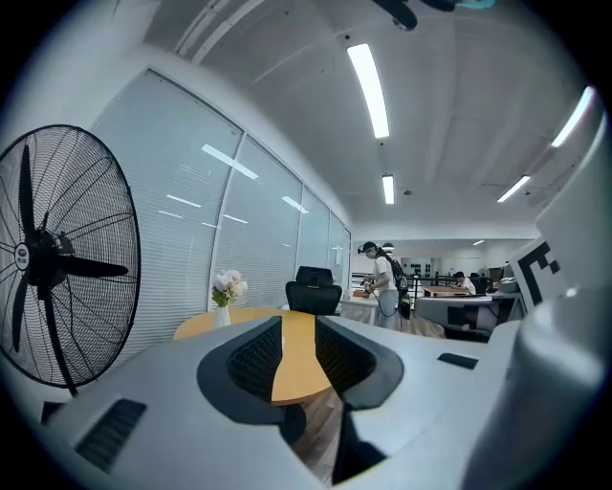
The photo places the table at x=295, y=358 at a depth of 0.52 m.
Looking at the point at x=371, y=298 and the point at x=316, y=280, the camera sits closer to the point at x=316, y=280.
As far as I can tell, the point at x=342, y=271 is 3.91 m from the camera.
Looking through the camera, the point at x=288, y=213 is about 1.81 m away.
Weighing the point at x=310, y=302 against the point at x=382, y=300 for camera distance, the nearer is the point at x=310, y=302.
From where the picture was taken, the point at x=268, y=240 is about 1.50 m away.
